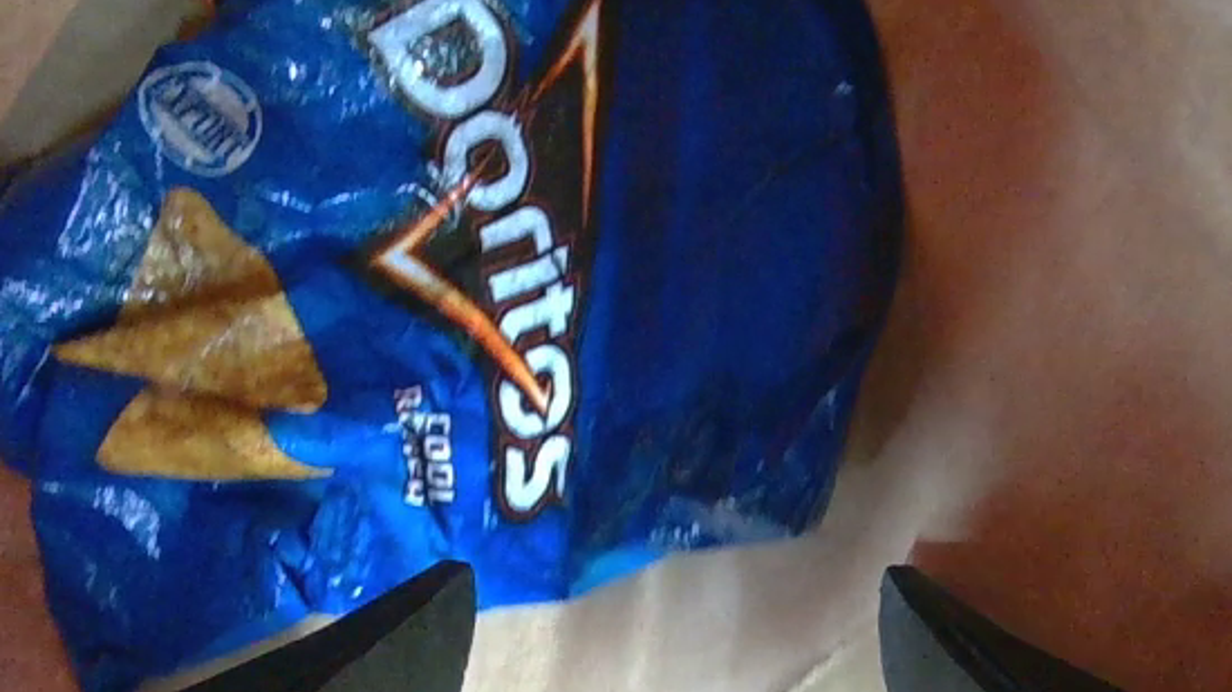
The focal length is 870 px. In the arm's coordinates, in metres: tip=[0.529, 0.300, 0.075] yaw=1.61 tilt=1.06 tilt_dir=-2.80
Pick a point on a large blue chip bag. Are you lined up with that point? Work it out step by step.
Large blue chip bag: at (484, 254)
Spot straight below the gripper: (767, 586)
Offset right in the picture ≈ -0.083 m
Offset up in the picture ≈ 0.088 m
Picture right, in the arm's axes = (cos(yaw), sin(yaw)) = (cos(1.61), sin(1.61)) = (-0.039, 0.999)
Picture up, in the arm's axes = (-sin(yaw), cos(yaw)) = (-0.999, -0.039)
Move = offset right × picture right + offset up × picture up = -0.083 × (-0.039, 0.999) + 0.088 × (-0.999, -0.039) = (-0.085, -0.086) m
Target = tip + move = (0.529, 0.300) + (-0.085, -0.086) = (0.444, 0.214) m
Length of the move = √((-0.085)² + (-0.086)²) = 0.121 m
Lined up (within 0.02 m)? 0.121 ≥ 0.02, so no
